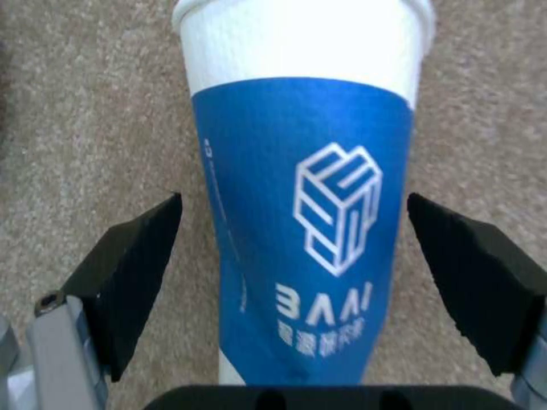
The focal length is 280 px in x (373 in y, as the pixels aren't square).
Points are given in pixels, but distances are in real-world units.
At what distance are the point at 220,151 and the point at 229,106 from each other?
0.035 feet

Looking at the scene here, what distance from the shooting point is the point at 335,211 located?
75 millimetres

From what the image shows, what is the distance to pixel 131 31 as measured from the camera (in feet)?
0.500

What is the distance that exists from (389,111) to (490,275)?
46mm

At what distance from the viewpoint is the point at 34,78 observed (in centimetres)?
15.6

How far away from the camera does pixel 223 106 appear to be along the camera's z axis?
8.0cm

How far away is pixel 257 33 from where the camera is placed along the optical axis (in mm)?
76

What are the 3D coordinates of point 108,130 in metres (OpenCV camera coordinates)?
(-0.092, -0.032, 0.155)

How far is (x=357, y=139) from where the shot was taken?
7.4 cm

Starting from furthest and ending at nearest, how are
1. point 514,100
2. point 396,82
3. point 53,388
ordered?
point 514,100, point 396,82, point 53,388

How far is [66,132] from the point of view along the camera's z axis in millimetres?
156

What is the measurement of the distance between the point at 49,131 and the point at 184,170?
80 mm

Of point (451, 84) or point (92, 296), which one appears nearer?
point (92, 296)

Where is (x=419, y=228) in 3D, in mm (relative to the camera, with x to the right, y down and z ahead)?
(61, 7, 116)

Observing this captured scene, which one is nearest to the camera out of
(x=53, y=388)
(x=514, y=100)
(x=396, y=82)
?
(x=53, y=388)

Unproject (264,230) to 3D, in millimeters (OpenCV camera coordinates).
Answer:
(-3, 5, 78)

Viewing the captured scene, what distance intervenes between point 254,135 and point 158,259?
0.177 ft

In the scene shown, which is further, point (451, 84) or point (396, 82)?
point (451, 84)

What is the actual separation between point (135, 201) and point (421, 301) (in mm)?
162

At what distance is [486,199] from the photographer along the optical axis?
14.5cm

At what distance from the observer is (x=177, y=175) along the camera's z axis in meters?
0.153

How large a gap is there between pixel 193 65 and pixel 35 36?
13.2 centimetres

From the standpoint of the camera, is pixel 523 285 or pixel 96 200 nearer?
pixel 523 285
